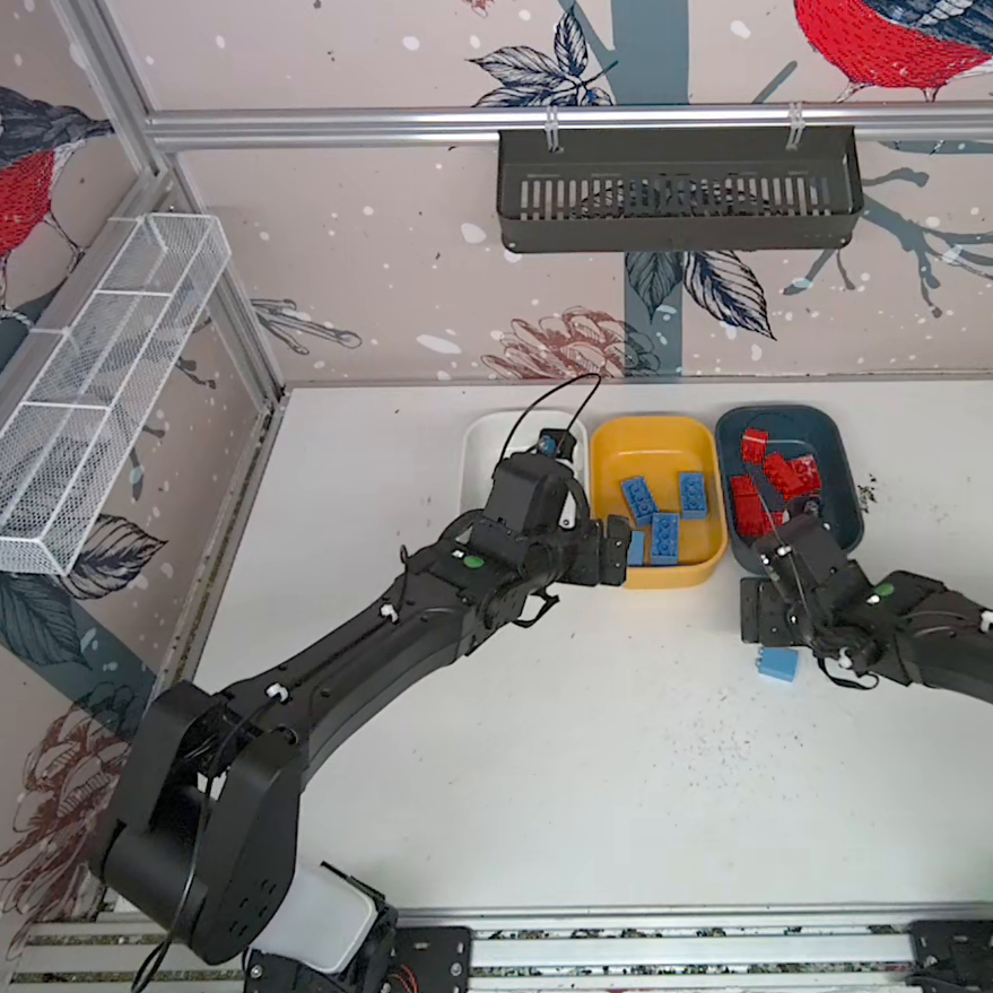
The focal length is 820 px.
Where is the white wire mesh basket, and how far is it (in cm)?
(25, 507), 70.7 cm
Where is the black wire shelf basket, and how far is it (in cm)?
(616, 191), 108.1 cm
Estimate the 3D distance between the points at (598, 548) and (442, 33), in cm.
58.7
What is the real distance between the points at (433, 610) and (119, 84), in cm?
72.3
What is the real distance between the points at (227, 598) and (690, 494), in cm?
59.3
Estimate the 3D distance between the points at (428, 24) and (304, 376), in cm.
58.0
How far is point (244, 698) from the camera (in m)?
0.470
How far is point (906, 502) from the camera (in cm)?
108.9
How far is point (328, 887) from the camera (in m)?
0.577
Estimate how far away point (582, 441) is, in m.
1.084
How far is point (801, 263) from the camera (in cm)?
113.4
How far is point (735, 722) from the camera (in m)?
0.900
